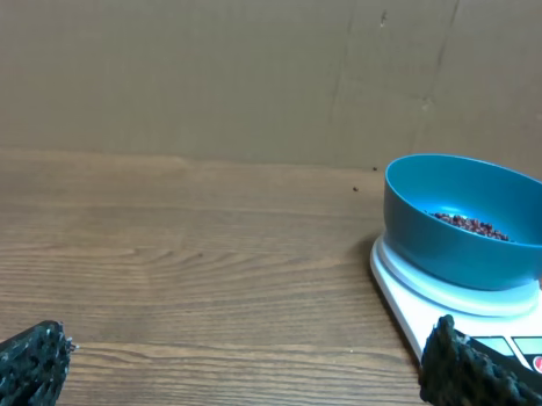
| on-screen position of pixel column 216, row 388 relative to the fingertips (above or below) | below |
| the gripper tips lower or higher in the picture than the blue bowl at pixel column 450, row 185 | lower |
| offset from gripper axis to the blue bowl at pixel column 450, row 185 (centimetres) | right 22, down 9 |
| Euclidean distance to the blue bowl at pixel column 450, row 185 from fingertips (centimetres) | 40 |
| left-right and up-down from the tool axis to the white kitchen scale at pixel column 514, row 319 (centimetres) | right 22, down 15 |
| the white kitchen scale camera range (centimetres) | 32 |
